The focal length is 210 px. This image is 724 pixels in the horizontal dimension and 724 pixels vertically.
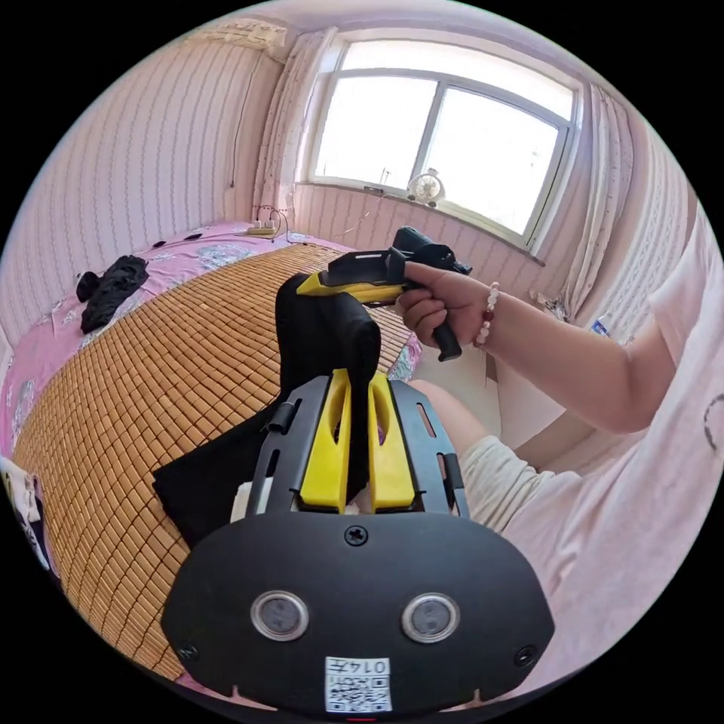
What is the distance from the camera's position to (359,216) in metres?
1.525

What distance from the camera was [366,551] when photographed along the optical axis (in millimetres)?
42

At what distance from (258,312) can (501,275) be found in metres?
1.676

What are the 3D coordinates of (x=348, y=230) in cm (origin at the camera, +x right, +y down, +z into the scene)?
(-14.8, -121.8, 162.9)

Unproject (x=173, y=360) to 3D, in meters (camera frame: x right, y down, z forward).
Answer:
(-0.461, -0.023, 0.388)

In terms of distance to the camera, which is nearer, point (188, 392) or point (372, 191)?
point (188, 392)

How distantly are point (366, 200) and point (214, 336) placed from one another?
5.474 feet

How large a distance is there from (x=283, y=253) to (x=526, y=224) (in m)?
1.800

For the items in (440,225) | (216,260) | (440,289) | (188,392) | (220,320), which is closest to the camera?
(440,289)

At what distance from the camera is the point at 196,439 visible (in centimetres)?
28.7

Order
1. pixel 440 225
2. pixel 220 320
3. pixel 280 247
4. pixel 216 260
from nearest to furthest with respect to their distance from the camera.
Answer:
pixel 220 320
pixel 216 260
pixel 280 247
pixel 440 225

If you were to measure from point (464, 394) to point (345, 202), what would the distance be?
1.807m

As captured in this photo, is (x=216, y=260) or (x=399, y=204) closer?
(x=216, y=260)

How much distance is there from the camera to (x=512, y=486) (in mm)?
205

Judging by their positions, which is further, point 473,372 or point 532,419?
point 473,372

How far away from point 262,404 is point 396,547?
1.278 feet

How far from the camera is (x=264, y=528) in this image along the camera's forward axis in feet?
0.147

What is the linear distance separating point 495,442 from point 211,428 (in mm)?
474

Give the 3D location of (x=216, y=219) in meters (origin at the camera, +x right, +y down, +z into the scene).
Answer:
(-1.364, -1.382, 1.367)

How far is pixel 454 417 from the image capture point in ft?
1.136

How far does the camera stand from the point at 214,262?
30.70 inches

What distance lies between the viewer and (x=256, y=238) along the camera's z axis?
1113 millimetres

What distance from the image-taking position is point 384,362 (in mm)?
528
